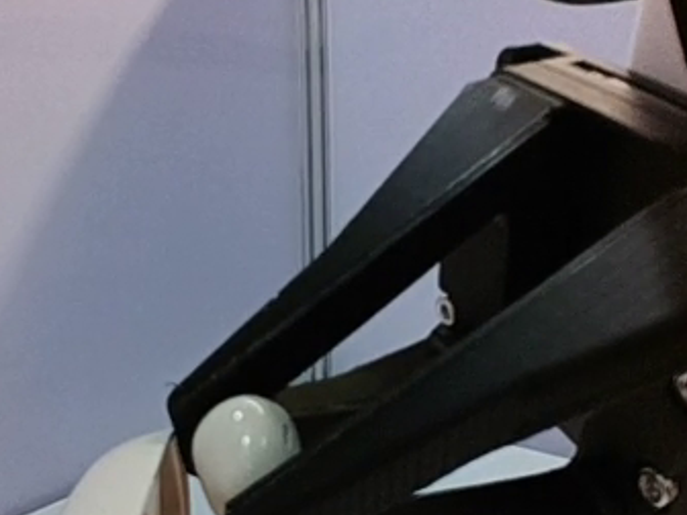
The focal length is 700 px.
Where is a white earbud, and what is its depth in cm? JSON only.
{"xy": [246, 436], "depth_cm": 9.4}
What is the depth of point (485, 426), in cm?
7.9
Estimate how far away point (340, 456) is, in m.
0.082
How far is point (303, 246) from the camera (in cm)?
103.7
